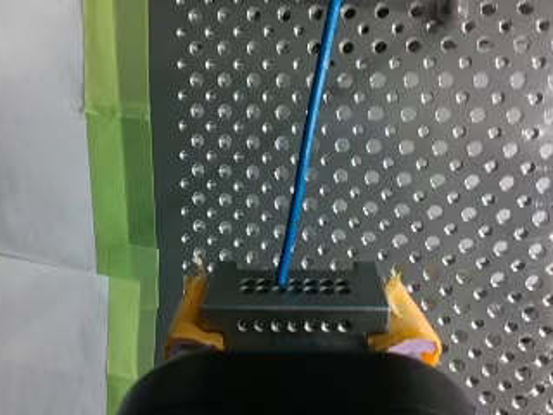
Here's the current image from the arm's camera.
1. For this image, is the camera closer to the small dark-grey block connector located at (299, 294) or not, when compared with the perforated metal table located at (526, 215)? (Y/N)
Y
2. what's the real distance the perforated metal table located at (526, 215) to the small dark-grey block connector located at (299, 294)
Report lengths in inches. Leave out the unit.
9.6
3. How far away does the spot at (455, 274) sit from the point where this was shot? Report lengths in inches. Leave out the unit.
12.9
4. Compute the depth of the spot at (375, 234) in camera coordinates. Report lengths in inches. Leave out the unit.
13.2
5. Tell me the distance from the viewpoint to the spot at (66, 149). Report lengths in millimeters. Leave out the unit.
388
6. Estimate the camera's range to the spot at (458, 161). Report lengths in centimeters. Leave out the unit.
31.8
